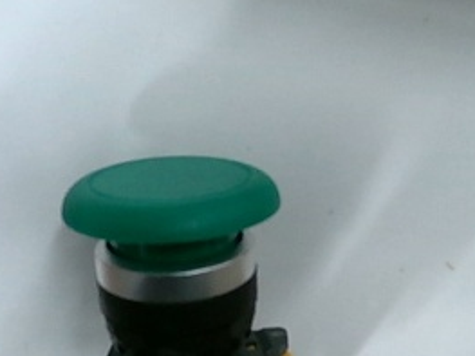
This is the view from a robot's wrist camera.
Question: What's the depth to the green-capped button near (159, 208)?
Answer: 12.5 cm.

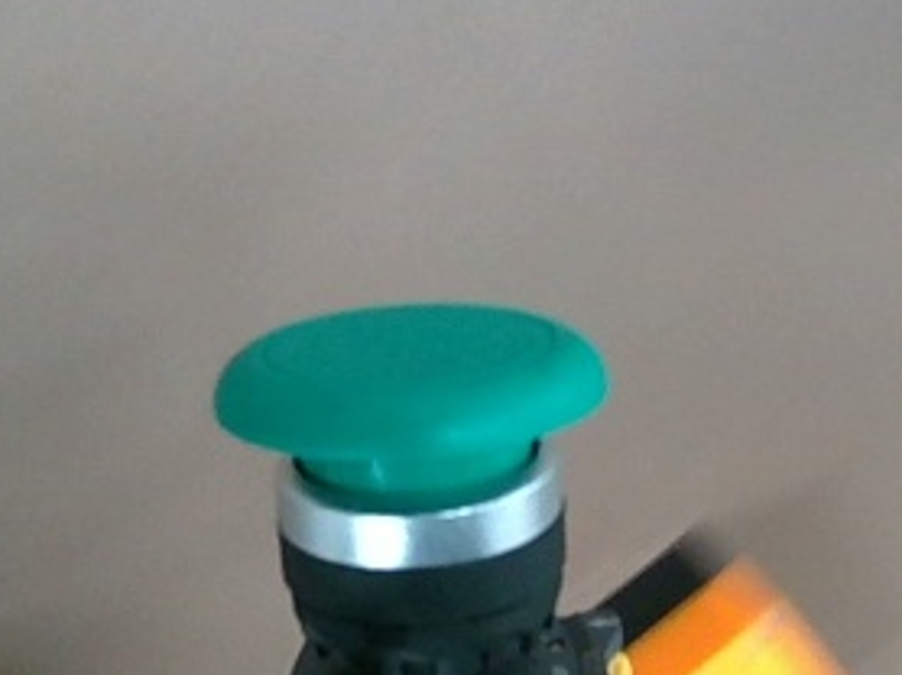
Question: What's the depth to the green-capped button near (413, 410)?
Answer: 12.2 cm.

